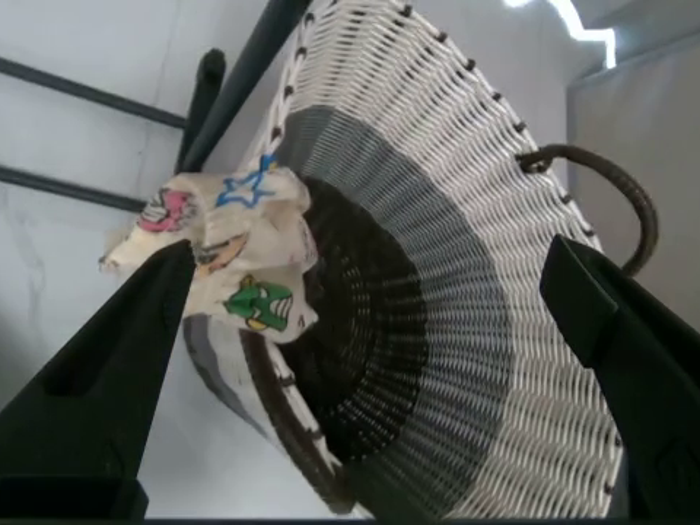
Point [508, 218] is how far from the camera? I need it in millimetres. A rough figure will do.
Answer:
491
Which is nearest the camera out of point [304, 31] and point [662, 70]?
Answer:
point [304, 31]
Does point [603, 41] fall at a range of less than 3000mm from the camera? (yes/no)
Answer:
Yes.
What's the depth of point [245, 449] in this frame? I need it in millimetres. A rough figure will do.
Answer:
712
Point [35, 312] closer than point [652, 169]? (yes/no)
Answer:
Yes.
